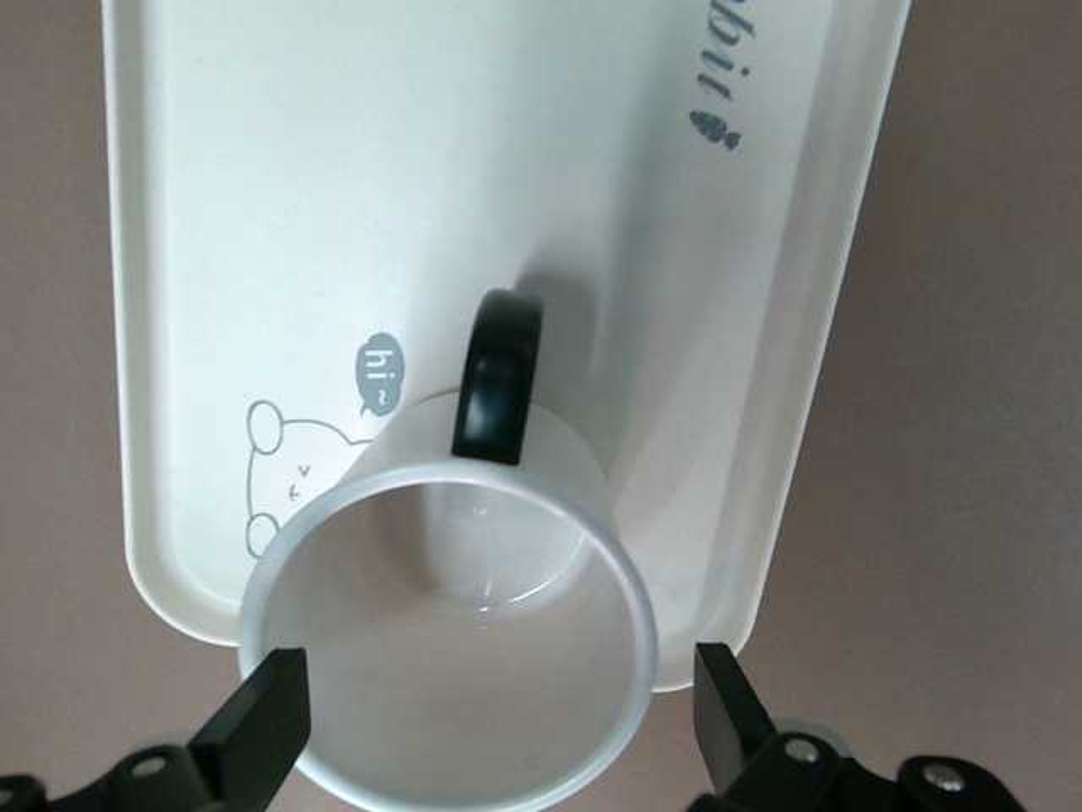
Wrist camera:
In reality, the black loop handle is 1.6cm wide.
Of the black loop handle and the tray, the lower depth value goes to the black loop handle.
